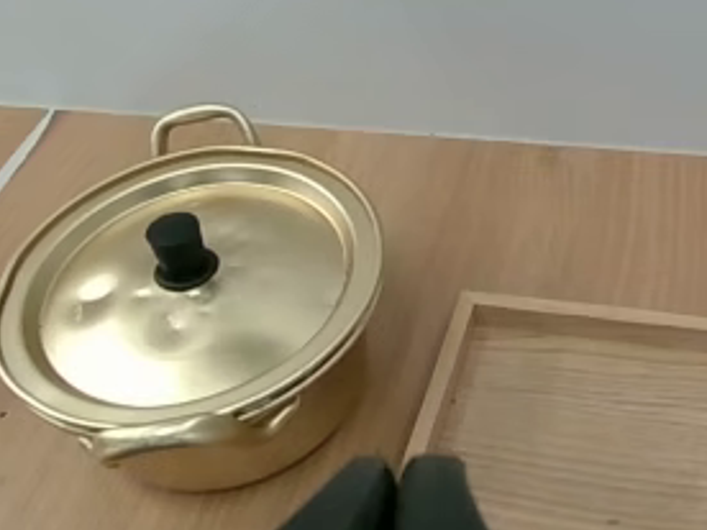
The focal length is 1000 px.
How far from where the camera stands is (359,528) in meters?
0.097

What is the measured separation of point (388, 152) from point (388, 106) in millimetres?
28

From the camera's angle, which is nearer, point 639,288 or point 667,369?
point 667,369

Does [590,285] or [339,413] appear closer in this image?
[339,413]

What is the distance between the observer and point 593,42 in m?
0.532

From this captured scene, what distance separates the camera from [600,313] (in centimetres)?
45.9

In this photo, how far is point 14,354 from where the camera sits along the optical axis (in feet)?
1.449

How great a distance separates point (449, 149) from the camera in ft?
1.990

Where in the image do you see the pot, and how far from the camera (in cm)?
(185, 313), 43.4 cm

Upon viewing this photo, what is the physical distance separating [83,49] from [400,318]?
0.294m

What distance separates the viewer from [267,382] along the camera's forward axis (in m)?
0.400

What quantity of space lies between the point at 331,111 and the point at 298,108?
0.023 meters

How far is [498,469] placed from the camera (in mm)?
427

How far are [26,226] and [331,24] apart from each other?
8.50 inches

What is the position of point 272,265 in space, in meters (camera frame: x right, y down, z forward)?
(-0.034, 0.000, 0.448)

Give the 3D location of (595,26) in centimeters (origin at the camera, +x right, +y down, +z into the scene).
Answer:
(13.1, -13.0, 52.5)

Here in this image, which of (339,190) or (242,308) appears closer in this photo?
(242,308)

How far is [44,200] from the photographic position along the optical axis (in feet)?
2.096
